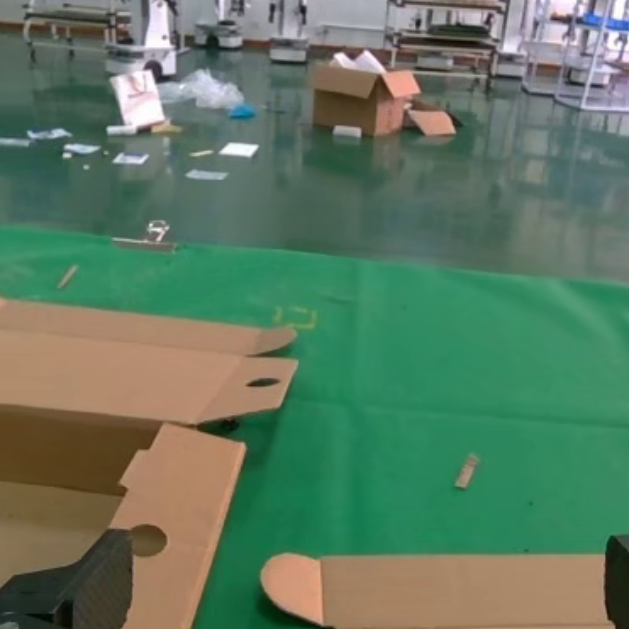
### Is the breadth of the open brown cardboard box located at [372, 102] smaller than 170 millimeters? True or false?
False.

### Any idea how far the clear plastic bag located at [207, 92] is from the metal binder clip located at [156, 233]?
About 4037 millimeters.

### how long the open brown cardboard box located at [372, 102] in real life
About 575 millimeters.

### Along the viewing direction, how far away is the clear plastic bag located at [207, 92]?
About 4607 millimeters.

